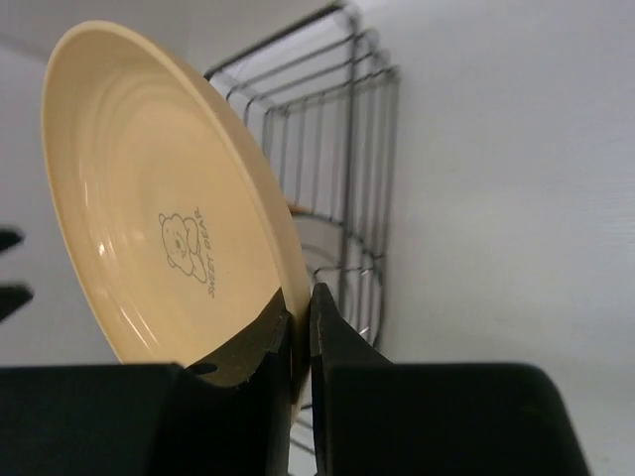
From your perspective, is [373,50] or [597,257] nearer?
[597,257]

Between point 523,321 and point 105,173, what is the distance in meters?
0.311

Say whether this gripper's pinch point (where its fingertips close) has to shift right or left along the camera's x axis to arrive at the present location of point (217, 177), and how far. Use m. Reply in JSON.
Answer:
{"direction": "left", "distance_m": 0.036}

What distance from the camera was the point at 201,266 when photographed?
0.610ft

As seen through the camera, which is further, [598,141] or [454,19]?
[454,19]

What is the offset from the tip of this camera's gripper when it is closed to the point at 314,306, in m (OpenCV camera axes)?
(0.004, 0.000, -0.034)

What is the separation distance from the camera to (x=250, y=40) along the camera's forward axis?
1.922 feet

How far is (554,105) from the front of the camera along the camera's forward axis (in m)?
0.305

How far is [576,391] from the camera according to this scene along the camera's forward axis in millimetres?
279

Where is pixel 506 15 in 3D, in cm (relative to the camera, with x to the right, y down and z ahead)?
(16.3, -19.6, 33.7)

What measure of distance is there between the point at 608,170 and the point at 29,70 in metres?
0.849

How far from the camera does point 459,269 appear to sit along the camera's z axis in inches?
13.67

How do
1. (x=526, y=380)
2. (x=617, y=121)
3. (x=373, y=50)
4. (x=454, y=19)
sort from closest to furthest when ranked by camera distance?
(x=526, y=380), (x=617, y=121), (x=454, y=19), (x=373, y=50)

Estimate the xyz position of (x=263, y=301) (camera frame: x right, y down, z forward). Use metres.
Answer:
(-0.023, 0.025, 0.161)

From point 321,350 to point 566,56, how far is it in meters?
0.336

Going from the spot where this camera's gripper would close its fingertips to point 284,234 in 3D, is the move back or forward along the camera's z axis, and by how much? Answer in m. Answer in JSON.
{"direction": "back", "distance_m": 0.036}

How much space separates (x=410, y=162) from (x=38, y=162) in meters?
0.657

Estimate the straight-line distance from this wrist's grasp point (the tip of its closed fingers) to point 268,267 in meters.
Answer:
0.018

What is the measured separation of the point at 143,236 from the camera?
21.4 cm

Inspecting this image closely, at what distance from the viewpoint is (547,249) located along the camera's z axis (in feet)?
0.985

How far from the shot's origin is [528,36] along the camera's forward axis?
323 mm

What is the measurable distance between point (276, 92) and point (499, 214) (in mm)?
353

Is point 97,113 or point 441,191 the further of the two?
point 441,191

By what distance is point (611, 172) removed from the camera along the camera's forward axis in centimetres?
27.6

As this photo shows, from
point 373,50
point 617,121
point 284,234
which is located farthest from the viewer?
point 373,50

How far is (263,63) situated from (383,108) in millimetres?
249

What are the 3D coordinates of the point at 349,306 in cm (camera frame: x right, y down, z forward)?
(3.3, 7.1, 42.3)
